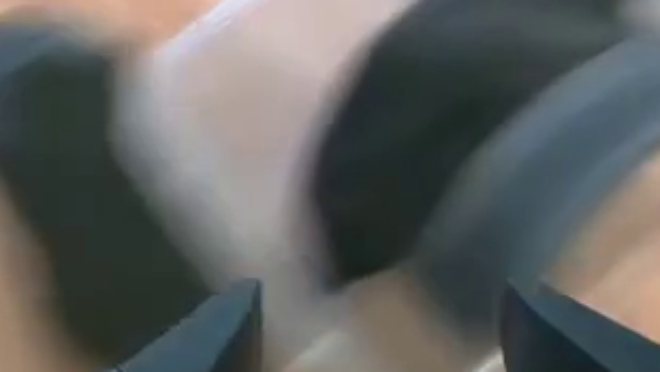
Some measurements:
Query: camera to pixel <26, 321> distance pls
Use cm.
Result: 41.3 centimeters
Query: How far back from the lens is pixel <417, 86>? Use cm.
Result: 29.0 centimeters
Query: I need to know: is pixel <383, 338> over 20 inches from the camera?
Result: nope
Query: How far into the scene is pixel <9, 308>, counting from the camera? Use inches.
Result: 16.5 inches
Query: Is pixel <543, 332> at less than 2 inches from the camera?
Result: nope
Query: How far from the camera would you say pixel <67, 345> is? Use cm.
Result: 39.8 centimeters
